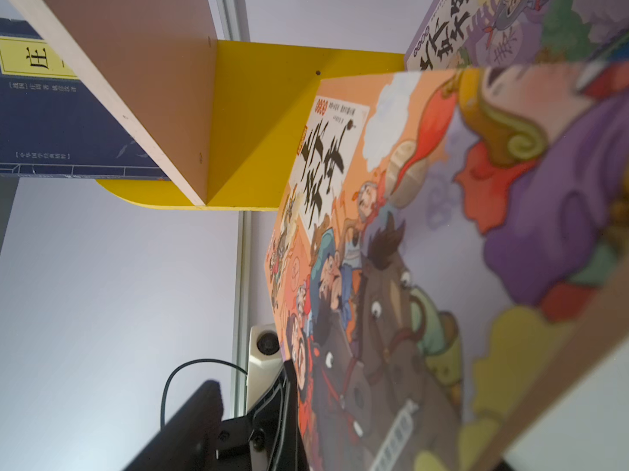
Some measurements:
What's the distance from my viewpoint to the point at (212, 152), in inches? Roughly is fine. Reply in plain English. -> The range from the camera to the point at (212, 152) is 13 in.
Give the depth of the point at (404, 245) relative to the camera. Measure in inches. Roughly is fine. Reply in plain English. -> From where the picture was taken, the point at (404, 245) is about 3 in away.
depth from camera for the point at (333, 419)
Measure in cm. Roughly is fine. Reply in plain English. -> Along the camera's viewing axis, the point at (333, 419) is 10 cm out.
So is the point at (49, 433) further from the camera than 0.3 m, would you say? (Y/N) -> Y
